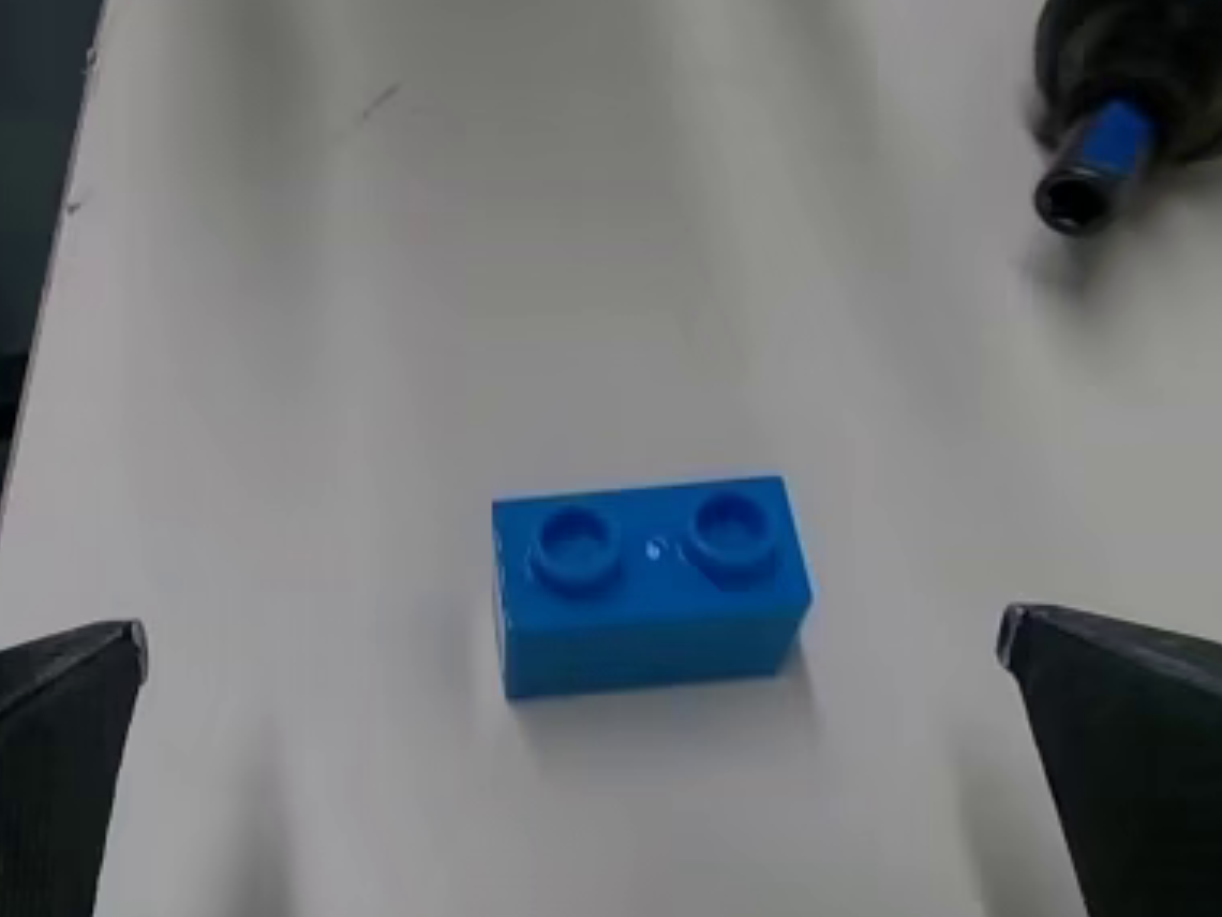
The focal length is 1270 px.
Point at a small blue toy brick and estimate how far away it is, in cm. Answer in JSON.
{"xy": [647, 587], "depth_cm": 13.6}
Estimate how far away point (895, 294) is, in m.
0.184
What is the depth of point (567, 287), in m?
0.187
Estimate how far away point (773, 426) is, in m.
0.174
